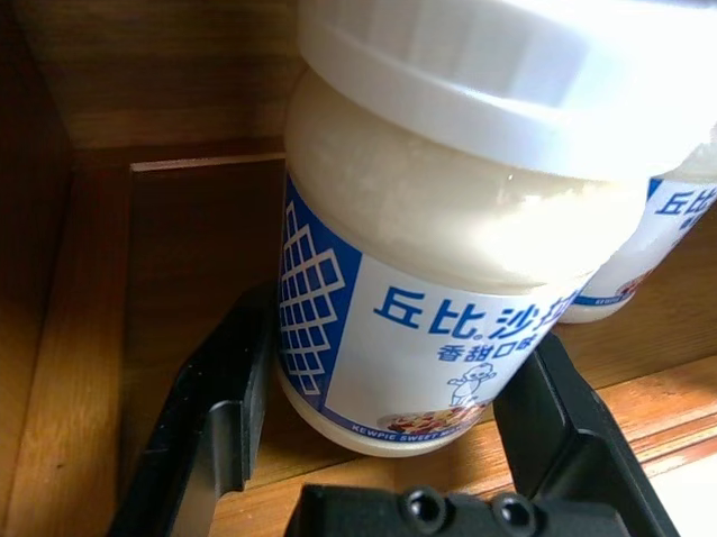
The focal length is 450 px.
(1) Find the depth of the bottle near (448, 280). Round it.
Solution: 6 cm
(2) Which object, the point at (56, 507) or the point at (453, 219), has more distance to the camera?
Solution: the point at (56, 507)
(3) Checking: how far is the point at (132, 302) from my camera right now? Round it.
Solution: 14 cm
